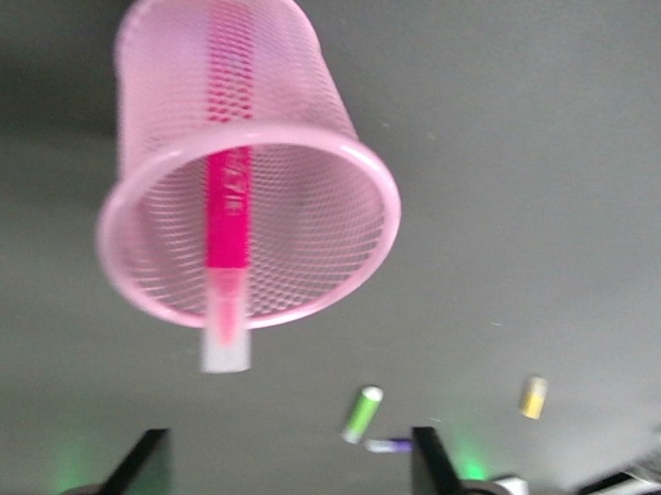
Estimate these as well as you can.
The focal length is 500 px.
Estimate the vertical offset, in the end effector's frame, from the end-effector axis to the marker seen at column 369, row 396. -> 87 mm down.
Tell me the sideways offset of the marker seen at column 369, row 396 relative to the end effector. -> 56 mm to the right.
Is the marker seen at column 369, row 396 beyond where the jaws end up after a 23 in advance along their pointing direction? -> No.
